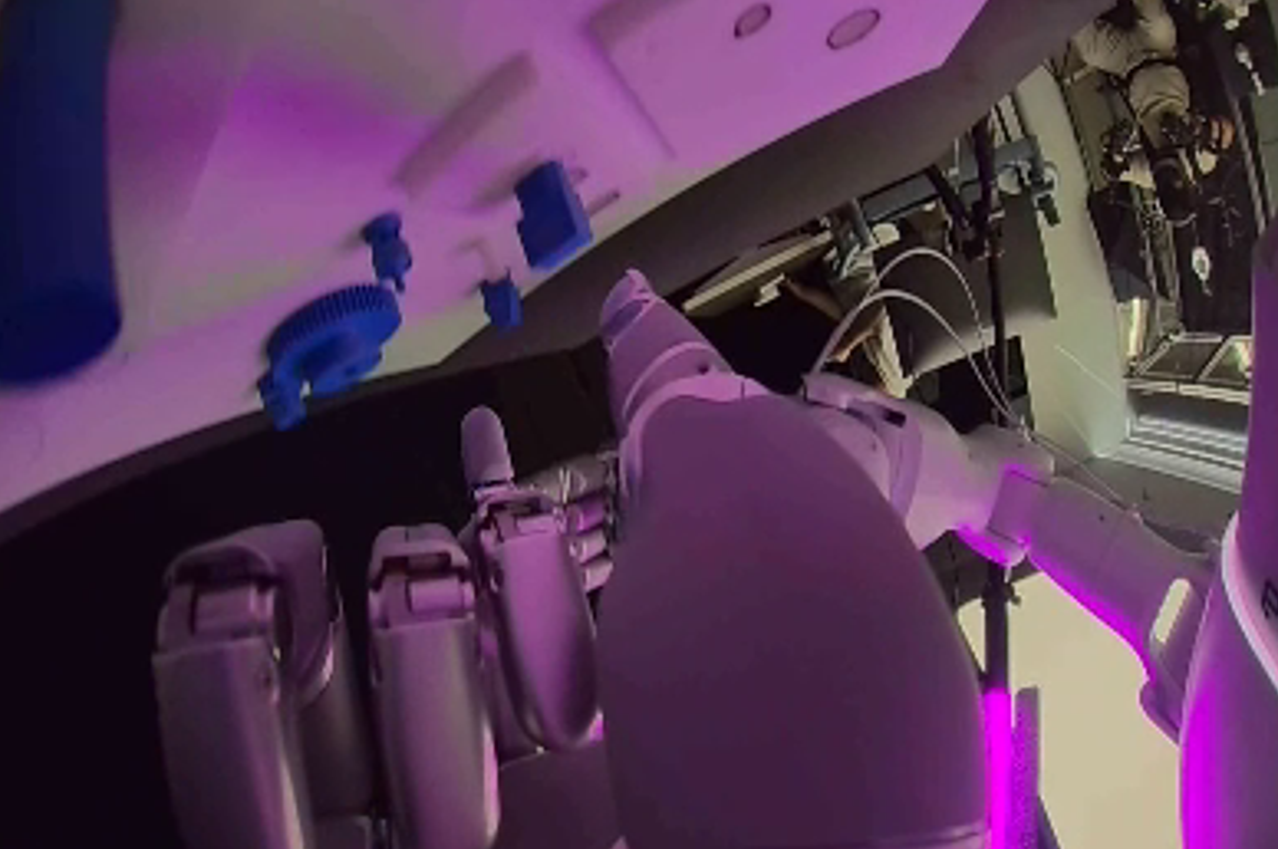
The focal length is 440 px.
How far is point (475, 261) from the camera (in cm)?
20.3
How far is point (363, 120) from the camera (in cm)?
8.4
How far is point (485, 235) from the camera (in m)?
0.182
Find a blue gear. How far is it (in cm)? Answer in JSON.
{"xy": [331, 343], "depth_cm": 16.0}
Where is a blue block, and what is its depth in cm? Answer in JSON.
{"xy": [555, 222], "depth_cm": 13.5}
